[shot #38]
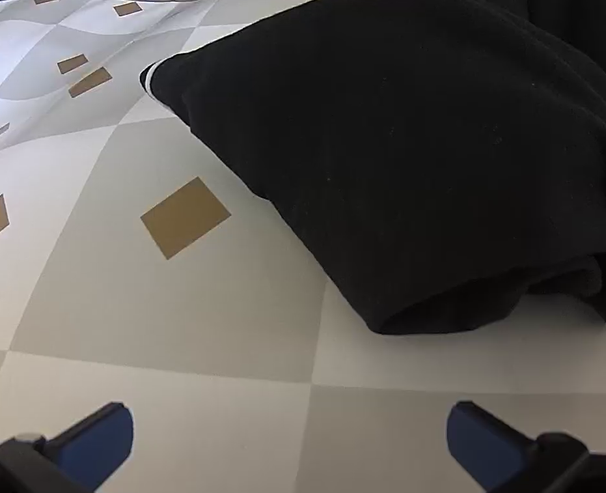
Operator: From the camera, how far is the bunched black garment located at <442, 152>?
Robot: 5.1 inches
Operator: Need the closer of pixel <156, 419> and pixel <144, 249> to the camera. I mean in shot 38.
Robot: Pixel <156, 419>
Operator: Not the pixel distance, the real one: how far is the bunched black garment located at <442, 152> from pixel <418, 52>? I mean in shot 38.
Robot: 1.2 inches
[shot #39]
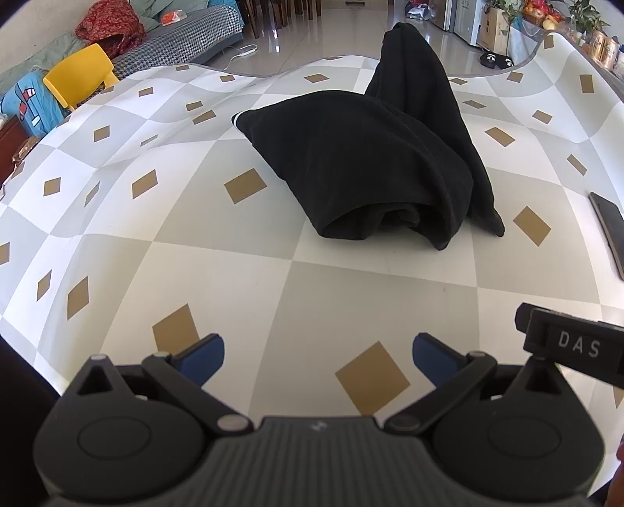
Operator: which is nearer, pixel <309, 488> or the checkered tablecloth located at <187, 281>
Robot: Pixel <309, 488>
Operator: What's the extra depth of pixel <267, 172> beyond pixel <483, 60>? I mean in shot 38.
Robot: 3.3 inches
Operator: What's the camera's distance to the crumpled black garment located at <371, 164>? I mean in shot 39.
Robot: 7.2 inches
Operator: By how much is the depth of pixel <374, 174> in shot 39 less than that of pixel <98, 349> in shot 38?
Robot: 1.5 inches
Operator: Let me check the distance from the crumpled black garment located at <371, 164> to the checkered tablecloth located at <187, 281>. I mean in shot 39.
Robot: 7.9 inches
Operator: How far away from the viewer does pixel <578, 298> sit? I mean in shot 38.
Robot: 7.9 inches
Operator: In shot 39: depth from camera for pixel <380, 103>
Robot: 7.0 inches
